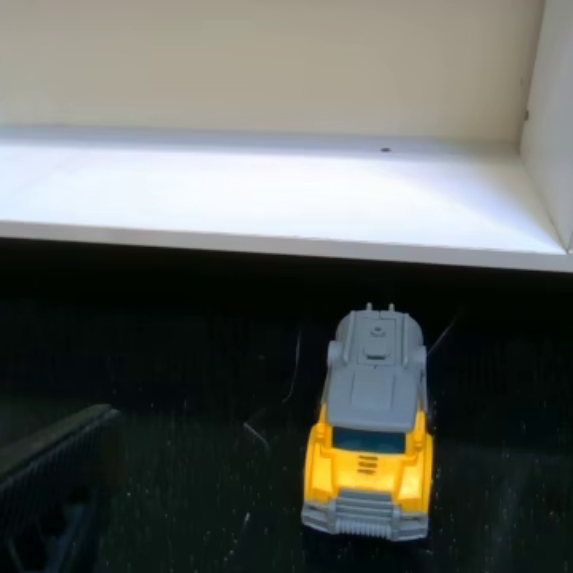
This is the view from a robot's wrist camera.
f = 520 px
Within 4 centimeters, is the end effector aimed at the truck at (371,430)?

no

How deep is the truck at (371,430) relative to the fingertips, in the gripper's pointing direction? No need to be exact.

About 10 centimeters, forward only.

